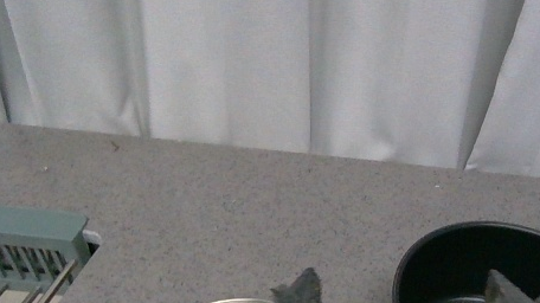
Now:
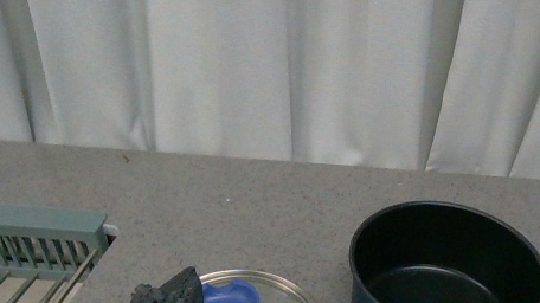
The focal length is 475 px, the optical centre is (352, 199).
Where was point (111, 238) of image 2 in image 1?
[93, 247]
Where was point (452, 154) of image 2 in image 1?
[500, 152]
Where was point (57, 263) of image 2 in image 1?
[29, 272]
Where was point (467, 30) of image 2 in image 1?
[534, 2]
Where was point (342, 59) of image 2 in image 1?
[376, 35]
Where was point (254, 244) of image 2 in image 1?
[264, 261]
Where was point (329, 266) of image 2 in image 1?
[357, 294]
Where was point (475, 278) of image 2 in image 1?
out of view
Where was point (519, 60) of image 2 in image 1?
out of view
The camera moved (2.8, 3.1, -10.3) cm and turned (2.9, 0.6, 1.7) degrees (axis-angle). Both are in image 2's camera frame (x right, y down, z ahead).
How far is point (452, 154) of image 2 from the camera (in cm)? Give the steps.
Match in image 1: (500, 152)
Lens distortion: small
With the camera's turn undone = (500, 152) rotated by (-2.9, -0.6, -1.7) degrees = (493, 172)
Parallax in x = 493 - 452 = 41 px
Pixels from centre = 493 - 352 = 141 px
Depth = (focal length * move right - pixels from centre * move ahead) / parallax = (475 * 2.8 - 141 * (-10.3)) / 41 = (1330 - (-1452.3)) / 41 = 2782.3 / 41 = 67.9 cm
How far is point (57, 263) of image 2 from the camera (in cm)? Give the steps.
Match in image 1: (29, 272)
Lens distortion: small
With the camera's turn undone = (29, 272) rotated by (-2.9, -0.6, -1.7) degrees = (21, 307)
Parallax in y = 307 - 263 = 44 px
Pixels from centre = 307 - 199 = 108 px
Depth = (focal length * move down - pixels from centre * move ahead) / parallax = (475 * 3.1 - 108 * (-10.3)) / 44 = (1472.5 - (-1112.4)) / 44 = 2584.9 / 44 = 58.7 cm
